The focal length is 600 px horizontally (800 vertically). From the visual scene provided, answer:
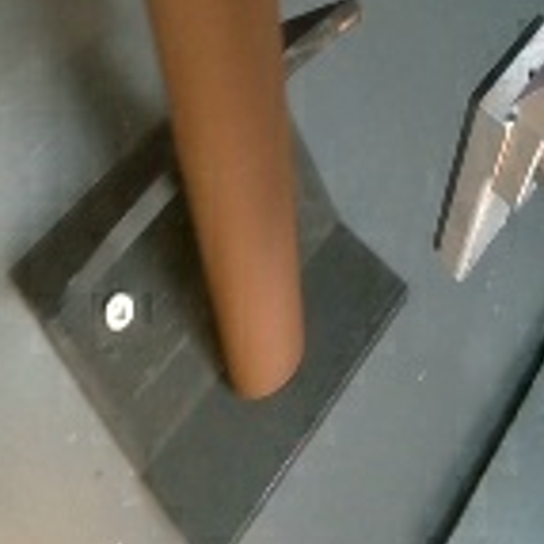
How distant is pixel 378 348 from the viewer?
0.304m

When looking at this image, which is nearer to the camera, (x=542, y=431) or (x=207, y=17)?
(x=207, y=17)

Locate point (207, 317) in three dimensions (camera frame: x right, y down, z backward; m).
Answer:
(-0.026, 0.013, -0.245)

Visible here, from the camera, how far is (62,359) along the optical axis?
219 millimetres

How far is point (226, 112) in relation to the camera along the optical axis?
5.84 inches

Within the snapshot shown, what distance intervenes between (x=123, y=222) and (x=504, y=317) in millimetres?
260

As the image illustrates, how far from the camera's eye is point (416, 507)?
329mm

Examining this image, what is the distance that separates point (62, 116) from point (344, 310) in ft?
0.420

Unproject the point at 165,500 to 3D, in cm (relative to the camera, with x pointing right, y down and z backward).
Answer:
(-4.0, 6.4, -23.2)

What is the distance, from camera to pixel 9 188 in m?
0.210

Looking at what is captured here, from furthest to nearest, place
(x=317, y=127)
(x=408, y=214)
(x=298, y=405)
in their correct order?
1. (x=408, y=214)
2. (x=317, y=127)
3. (x=298, y=405)

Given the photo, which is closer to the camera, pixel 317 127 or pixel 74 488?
pixel 74 488

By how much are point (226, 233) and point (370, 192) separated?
0.437ft

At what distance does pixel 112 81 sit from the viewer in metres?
0.224

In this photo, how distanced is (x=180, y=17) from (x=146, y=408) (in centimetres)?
13.7

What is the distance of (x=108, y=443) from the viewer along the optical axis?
0.237 m

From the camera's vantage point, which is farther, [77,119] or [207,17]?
[77,119]

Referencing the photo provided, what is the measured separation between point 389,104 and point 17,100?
6.82 inches

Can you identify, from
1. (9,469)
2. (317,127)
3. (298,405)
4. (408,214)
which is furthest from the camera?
(408,214)

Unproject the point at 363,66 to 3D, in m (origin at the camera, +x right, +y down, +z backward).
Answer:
(0.045, -0.076, -0.284)

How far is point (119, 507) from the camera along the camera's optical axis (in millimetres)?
241

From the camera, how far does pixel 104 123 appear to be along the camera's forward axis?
0.224 meters

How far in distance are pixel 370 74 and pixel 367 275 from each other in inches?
3.07
